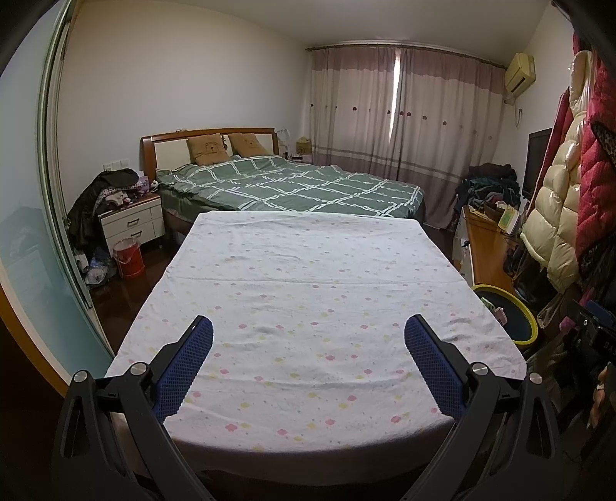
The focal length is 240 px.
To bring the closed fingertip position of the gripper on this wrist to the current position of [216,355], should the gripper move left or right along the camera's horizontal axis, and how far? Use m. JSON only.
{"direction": "left", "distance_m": 0.110}

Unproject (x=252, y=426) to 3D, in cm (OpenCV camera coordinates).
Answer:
(-5.2, 17.1, 18.6)

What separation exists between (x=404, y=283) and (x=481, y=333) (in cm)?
18.0

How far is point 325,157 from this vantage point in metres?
3.47

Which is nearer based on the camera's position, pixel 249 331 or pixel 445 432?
pixel 445 432

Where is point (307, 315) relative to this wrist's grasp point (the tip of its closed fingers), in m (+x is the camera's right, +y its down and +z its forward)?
(0.003, 0.054, 0.212)

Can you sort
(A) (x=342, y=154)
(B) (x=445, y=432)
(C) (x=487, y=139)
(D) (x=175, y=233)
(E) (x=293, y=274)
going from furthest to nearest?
1. (A) (x=342, y=154)
2. (C) (x=487, y=139)
3. (D) (x=175, y=233)
4. (E) (x=293, y=274)
5. (B) (x=445, y=432)

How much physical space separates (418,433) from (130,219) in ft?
6.97

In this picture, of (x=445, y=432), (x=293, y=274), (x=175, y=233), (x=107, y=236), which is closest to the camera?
(x=445, y=432)

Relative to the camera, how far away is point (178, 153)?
203.1 centimetres

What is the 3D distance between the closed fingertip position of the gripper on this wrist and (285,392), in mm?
153

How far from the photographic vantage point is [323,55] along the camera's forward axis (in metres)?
2.81

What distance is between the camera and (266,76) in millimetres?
2600

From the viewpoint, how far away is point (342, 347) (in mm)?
291

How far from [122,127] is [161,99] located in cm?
50.0

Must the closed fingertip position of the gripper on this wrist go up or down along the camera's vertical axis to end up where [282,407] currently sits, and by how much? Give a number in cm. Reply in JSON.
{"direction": "down", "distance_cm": 12.5}

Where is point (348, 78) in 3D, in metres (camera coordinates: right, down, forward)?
(0.642, -2.645, 2.796)

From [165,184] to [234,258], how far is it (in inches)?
71.38

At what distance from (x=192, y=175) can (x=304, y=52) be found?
9.801 ft

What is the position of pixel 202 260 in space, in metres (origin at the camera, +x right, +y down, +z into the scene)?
(-0.209, 0.012, 0.450)

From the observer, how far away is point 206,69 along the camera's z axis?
1.91 metres

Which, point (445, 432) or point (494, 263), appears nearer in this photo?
point (445, 432)

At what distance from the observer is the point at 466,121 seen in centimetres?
219.1

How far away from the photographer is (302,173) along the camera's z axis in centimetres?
228.7

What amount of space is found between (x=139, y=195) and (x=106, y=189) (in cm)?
34.7

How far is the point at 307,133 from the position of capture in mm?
3555
